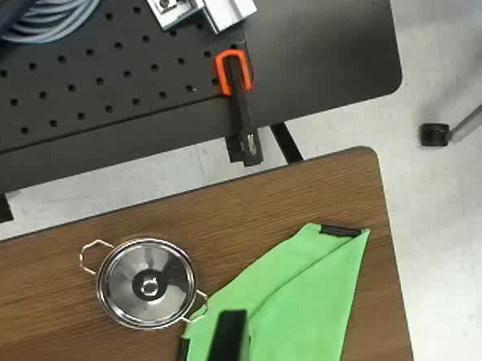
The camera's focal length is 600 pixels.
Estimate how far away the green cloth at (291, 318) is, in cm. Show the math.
True span ≈ 16.2 cm
Edge pixels: (209, 300), (345, 331)
Span in the image = sqrt((345 - 209)^2 + (331 - 300)^2) = 139 px
Depth = focal length * true span / span in the image = 600 * 16.2 / 139 = 69.9 cm
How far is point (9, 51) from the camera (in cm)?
53.1
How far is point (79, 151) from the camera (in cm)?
56.7
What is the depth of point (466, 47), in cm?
135.5
